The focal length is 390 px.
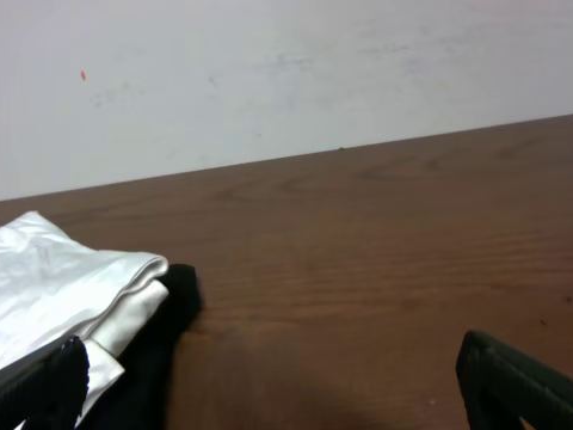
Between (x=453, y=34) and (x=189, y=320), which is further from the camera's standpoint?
(x=453, y=34)

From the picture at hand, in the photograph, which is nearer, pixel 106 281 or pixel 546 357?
pixel 106 281

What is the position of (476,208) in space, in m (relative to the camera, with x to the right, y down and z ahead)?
(0.211, -0.007, 0.442)

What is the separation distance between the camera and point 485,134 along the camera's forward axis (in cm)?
61.4

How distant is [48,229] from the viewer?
0.306m

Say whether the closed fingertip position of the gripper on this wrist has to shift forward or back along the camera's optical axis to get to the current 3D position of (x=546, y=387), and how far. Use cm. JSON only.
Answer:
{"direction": "back", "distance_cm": 2.6}

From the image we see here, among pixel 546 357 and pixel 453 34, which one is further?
pixel 453 34

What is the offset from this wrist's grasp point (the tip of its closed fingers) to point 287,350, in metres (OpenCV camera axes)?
(0.006, 0.070, 0.203)

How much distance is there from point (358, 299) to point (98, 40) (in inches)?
18.17

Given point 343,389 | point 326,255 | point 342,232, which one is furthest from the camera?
point 342,232

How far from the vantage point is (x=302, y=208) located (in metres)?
0.479

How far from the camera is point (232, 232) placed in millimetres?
449

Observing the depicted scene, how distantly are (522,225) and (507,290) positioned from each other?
10.8 centimetres

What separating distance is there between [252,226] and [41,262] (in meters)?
0.235

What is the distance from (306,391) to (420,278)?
15.2cm

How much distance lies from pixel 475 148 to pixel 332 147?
0.673ft

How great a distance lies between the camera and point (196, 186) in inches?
22.00

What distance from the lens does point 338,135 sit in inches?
23.94

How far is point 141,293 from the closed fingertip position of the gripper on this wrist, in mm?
164

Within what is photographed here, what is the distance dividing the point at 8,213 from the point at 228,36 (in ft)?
1.346

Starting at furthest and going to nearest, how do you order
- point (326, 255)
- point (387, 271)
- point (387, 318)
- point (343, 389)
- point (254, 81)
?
point (254, 81) > point (326, 255) > point (387, 271) > point (387, 318) > point (343, 389)

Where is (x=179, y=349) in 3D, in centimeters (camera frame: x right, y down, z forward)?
(-8.6, 10.8, 30.7)

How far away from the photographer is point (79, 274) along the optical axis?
0.237 meters

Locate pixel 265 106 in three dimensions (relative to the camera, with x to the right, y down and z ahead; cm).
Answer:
(-3.2, -15.9, 56.9)

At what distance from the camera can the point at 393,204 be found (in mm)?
464

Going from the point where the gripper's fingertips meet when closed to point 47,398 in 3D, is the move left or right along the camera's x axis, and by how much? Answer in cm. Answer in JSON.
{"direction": "left", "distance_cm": 4.3}

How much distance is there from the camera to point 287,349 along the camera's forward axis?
0.981 feet
